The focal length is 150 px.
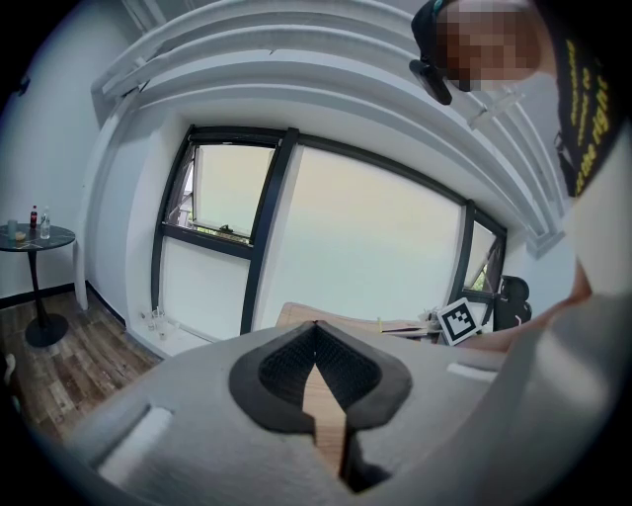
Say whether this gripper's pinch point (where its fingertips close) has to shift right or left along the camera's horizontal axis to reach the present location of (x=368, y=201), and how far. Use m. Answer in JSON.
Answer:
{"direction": "right", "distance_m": 0.369}

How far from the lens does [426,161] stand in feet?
2.67

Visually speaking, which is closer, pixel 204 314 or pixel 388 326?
pixel 388 326

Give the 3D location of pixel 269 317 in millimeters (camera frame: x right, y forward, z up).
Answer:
(-351, 1027, -493)

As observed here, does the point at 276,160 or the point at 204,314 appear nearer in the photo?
the point at 276,160

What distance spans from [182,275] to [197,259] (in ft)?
0.72

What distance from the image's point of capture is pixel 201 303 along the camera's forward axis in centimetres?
97.0

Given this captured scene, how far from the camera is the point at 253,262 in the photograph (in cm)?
88.5

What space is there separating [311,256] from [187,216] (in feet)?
3.94

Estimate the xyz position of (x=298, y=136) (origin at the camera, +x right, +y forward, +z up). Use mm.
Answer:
(-126, 903, 810)

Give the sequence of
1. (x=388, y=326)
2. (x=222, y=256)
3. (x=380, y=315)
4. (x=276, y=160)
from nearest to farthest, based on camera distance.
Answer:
(x=388, y=326)
(x=276, y=160)
(x=222, y=256)
(x=380, y=315)

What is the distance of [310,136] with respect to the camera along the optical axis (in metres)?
0.91

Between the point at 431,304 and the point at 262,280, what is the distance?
4.684 ft

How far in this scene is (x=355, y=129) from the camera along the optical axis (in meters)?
0.76

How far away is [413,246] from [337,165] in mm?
848

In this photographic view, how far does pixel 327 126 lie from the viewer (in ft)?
2.59

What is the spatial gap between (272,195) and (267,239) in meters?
0.28

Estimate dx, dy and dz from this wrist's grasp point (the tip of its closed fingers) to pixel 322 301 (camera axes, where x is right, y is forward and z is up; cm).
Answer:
(3.4, 93.1, -31.1)

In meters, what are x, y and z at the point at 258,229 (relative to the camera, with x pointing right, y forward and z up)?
(-0.356, 0.873, 0.132)

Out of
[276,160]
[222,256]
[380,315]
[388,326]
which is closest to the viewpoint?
[388,326]

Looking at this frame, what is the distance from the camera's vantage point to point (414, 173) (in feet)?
3.17

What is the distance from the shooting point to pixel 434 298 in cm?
110.2

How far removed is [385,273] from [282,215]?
85.2 cm

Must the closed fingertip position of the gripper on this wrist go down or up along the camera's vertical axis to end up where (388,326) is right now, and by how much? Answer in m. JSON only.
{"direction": "down", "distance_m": 0.297}

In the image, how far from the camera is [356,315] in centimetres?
106.3

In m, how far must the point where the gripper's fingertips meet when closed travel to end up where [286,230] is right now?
0.93

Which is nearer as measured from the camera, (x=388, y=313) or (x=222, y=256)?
(x=222, y=256)
